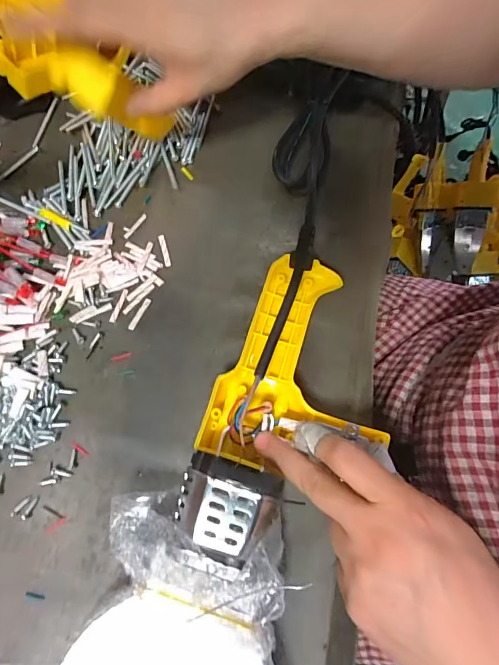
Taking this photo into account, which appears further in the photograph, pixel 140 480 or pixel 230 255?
pixel 230 255

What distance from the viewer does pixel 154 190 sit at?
33.8 cm

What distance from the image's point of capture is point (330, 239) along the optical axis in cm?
33.6

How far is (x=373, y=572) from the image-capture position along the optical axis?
193mm

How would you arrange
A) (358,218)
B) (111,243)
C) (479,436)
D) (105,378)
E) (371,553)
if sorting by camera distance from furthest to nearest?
(358,218) > (111,243) > (105,378) > (479,436) > (371,553)

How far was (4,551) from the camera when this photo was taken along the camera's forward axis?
0.789 feet

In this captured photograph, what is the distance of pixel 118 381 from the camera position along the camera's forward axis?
0.917 ft

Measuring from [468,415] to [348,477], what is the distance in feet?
0.328

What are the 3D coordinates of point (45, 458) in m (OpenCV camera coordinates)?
(-0.138, 0.084, 0.257)

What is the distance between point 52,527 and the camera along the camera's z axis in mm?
246

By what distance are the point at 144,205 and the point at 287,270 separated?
0.141 meters

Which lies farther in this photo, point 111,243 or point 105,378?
point 111,243

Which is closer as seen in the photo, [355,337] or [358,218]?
[355,337]

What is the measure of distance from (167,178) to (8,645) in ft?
1.142

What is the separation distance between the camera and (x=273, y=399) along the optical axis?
0.278 metres

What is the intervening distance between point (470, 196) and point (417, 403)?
83.6 centimetres

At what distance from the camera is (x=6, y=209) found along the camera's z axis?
1.040ft

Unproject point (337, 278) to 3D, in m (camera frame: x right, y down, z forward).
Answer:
(0.064, -0.040, 0.286)

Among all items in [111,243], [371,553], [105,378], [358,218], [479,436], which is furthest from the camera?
[358,218]

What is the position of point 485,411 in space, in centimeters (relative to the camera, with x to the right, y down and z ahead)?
(14.6, 4.8, 25.0)

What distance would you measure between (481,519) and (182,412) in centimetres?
19.9

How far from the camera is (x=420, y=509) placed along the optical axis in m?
0.201
